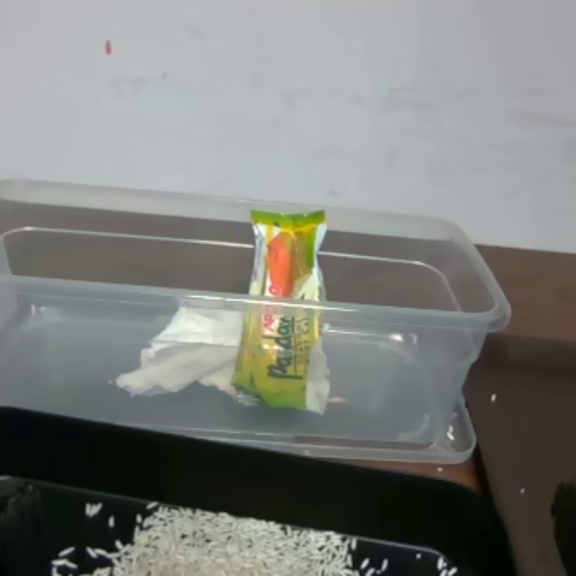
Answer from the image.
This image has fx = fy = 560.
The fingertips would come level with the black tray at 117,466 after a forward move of 153 millimetres.
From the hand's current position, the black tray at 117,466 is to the left.
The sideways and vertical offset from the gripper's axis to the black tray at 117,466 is 92 millimetres left and 128 millimetres down.
